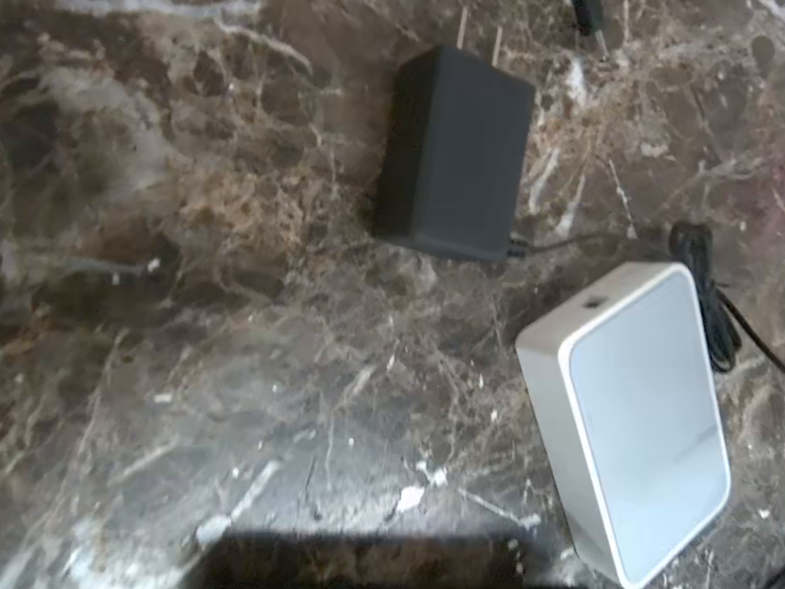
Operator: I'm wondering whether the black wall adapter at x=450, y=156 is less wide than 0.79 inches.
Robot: nope
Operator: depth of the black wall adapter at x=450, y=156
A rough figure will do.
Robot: The depth of the black wall adapter at x=450, y=156 is 6 inches.
